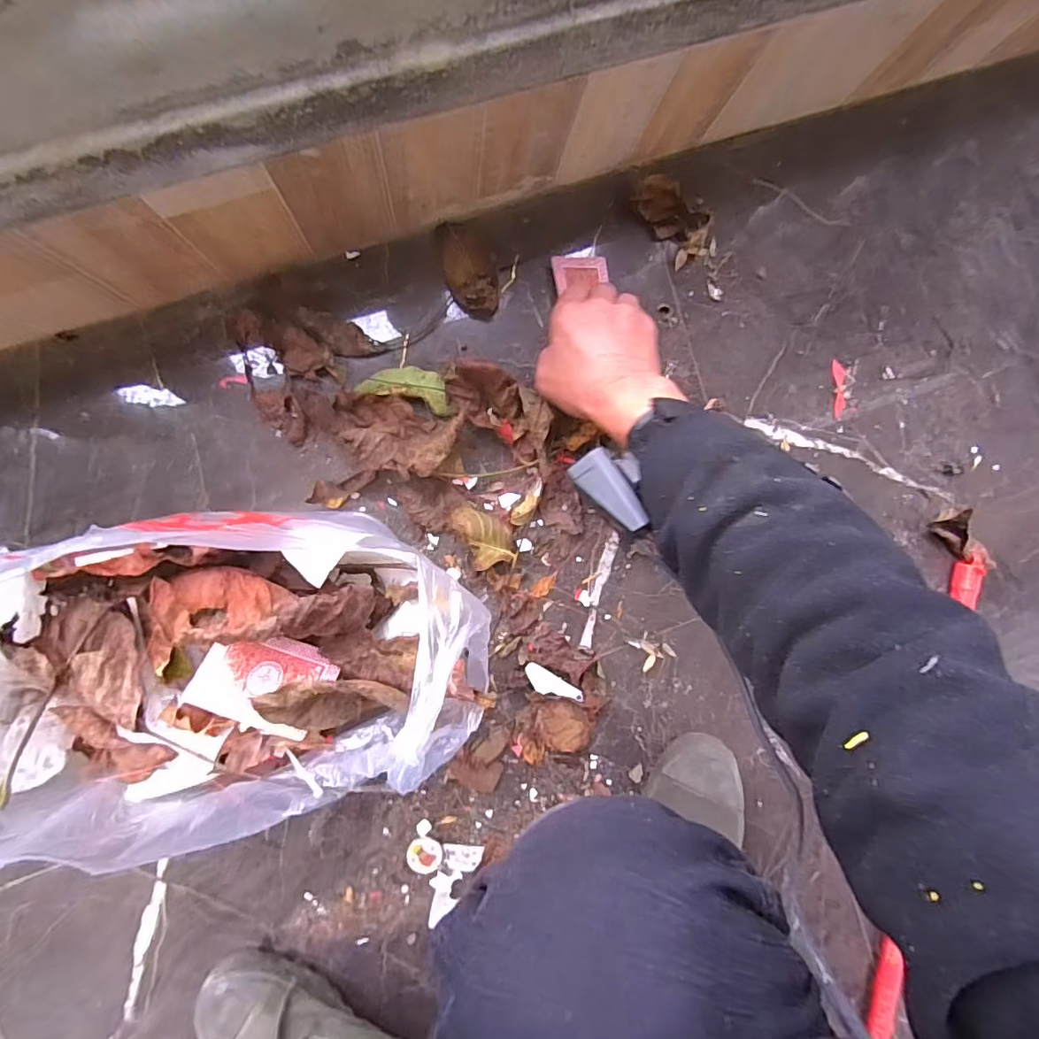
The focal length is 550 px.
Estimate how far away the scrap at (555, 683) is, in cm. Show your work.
Edge pixels: (524, 666), (583, 701)
Real span ≈ 6.5 cm
Span in pixels = √((583 - 524)² + (701 - 666)²) = 69 px
Distance from the camera = focal length × real span / span in pixels = 550 × 6.5 / 69 = 51.8 cm
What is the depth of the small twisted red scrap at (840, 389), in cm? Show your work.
Edge pixels: (835, 359), (838, 420)
Real span ≈ 6.1 cm
Span in pixels = √((838 - 835)² + (420 - 359)²) = 61 px
Distance from the camera = focal length × real span / span in pixels = 550 × 6.1 / 61 = 55.0 cm
